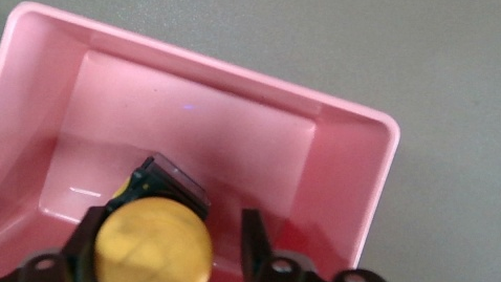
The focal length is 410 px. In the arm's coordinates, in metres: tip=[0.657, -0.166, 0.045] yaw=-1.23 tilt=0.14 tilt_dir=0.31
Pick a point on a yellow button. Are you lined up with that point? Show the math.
Yellow button: at (154, 252)
Spot straight below the gripper: (177, 231)
Gap right in the image ≈ -0.006 m
Gap up in the image ≈ 0.003 m
Image right, in the arm's axes = (cos(yaw), sin(yaw)) = (cos(-1.23), sin(-1.23)) = (0.334, -0.942)
Image up, in the arm's axes = (-sin(yaw), cos(yaw)) = (0.942, 0.334)
Move = gap right × image right + gap up × image up = -0.006 × (0.334, -0.942) + 0.003 × (0.942, 0.334) = (0.001, 0.007) m
New position = tip + move = (0.657, -0.166) + (0.001, 0.007) = (0.658, -0.159) m
Length of the move = √(0.001² + 0.007²) = 0.007 m
Lined up (within 0.02 m)? 0.007 < 0.02, so yes
